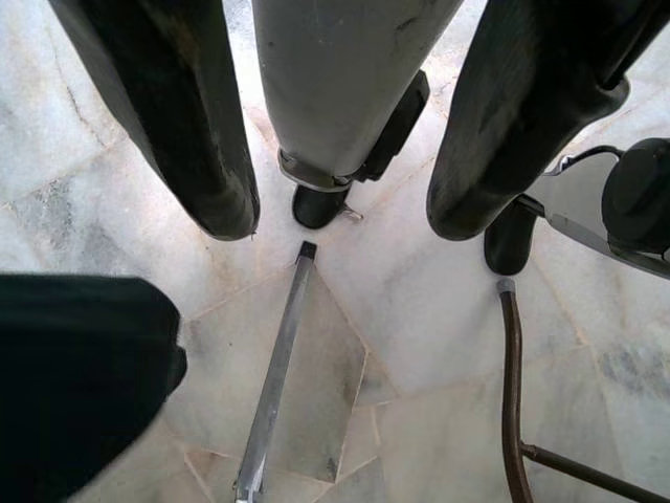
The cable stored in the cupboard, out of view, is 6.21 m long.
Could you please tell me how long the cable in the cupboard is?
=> 6.21 m
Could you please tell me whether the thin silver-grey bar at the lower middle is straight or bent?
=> The thin silver-grey bar is straight.
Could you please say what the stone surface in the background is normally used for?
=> Walking and standing on
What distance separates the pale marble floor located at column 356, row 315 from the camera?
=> about 618 mm
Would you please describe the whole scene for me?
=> The view shows a pale stone floor made of irregular pieces with thin seams. Several dark, rounded parts and a thick grey tube-like part extend in from the top, and another dark shape comes in from the left. A slim metallic bar and a brown branching rod are at the bottom.
